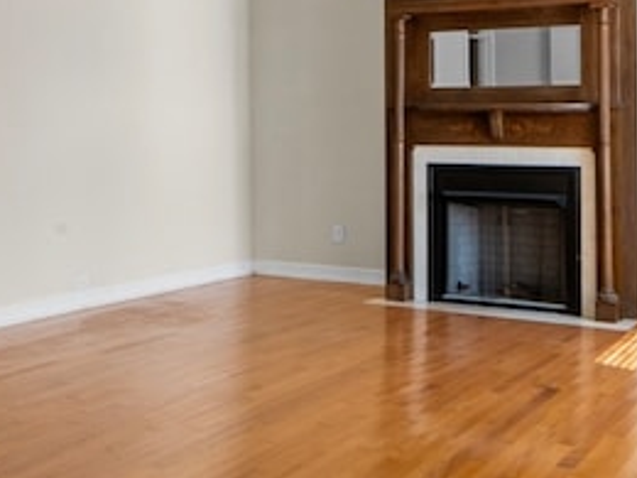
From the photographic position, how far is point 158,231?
24.3ft

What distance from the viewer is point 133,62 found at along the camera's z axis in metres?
7.07

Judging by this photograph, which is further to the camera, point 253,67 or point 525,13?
point 253,67

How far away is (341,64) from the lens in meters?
7.86

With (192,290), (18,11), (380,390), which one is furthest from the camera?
(192,290)

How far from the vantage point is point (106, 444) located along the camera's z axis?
12.6ft

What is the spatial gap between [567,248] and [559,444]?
292cm

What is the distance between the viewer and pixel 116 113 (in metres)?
6.94

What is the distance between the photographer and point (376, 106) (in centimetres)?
775

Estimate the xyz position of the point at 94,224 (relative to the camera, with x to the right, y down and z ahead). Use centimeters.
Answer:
(-151, -10, 678)

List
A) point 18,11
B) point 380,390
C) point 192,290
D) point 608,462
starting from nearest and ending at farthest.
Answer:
point 608,462 < point 380,390 < point 18,11 < point 192,290

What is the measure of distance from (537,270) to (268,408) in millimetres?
3048

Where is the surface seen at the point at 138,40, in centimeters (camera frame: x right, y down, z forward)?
(-127, -140, 710)

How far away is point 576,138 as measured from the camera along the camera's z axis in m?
6.60

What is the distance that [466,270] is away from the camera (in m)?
7.12

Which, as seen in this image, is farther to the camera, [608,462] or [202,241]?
[202,241]

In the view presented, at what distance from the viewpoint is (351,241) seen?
26.1ft

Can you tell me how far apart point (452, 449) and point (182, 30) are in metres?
4.58

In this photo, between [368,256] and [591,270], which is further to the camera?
[368,256]

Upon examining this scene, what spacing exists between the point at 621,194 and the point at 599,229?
0.83 feet

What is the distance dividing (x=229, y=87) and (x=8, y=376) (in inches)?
149

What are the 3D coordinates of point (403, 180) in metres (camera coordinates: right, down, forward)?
(0.58, -0.41, 7.16)

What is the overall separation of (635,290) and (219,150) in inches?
129
